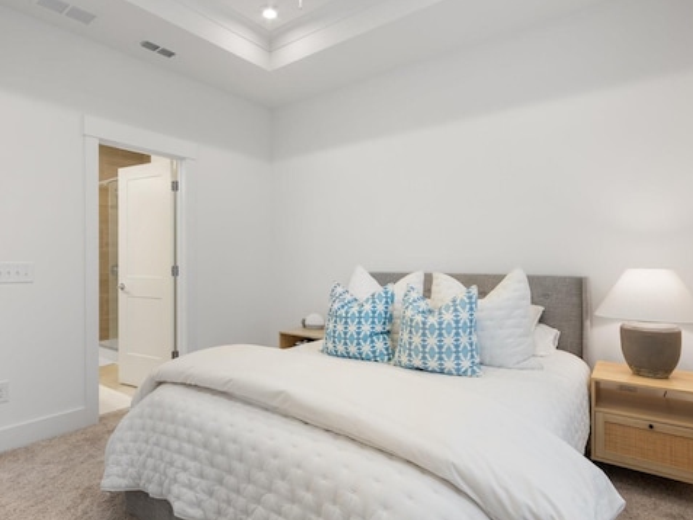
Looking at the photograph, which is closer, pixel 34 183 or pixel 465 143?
pixel 34 183

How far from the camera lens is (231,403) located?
166 centimetres

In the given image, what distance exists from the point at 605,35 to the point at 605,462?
2.39m

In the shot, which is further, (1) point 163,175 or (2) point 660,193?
(1) point 163,175

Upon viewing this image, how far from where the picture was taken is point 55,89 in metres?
2.70

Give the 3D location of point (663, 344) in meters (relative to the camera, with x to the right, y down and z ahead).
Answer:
(1.51, 0.41, 2.25)

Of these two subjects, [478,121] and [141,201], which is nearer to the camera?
[478,121]

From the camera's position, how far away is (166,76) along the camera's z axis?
3.36m

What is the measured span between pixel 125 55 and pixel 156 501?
2922 millimetres

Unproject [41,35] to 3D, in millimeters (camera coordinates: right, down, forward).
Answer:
(-1912, -1403, 2633)

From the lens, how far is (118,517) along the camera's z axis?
6.13 feet

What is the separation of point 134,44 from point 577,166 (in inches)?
118

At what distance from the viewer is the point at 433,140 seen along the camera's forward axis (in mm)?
3353

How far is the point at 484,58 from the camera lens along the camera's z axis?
314 cm

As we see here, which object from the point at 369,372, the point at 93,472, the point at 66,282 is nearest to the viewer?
the point at 369,372

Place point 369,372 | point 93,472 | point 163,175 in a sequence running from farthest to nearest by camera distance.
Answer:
point 163,175, point 93,472, point 369,372

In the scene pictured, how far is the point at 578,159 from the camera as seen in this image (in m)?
2.82

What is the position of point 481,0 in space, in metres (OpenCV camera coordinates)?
(0.77, -1.50, 2.63)

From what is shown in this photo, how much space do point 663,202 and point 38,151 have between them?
3.67 m

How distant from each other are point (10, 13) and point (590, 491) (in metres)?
3.62

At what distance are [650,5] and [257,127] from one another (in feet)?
9.82

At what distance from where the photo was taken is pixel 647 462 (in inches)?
85.3

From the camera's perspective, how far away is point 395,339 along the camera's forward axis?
2.51m
